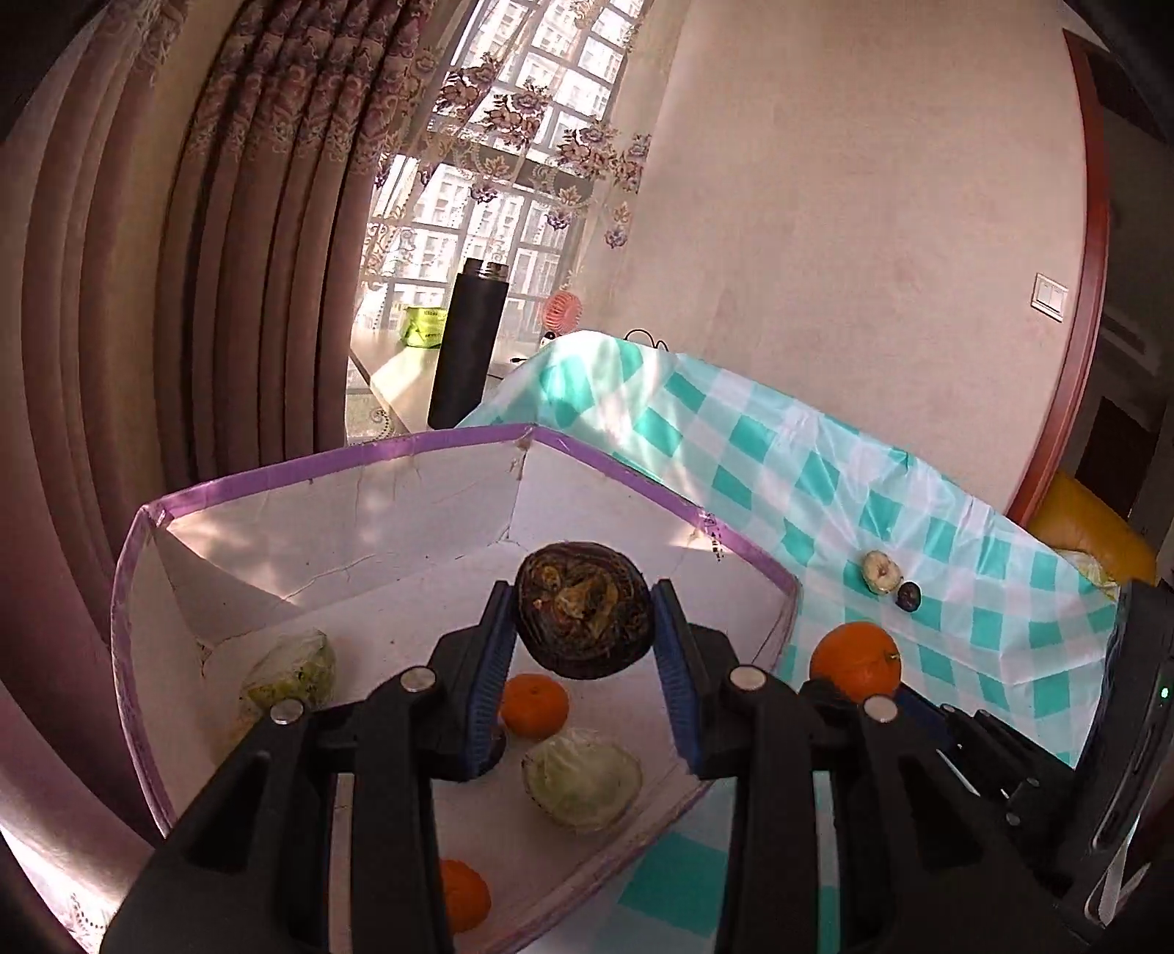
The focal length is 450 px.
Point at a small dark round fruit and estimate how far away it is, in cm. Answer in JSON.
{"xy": [585, 604], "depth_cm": 10.6}
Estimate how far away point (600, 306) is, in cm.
124.7
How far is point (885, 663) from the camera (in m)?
0.145
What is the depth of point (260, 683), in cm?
17.6
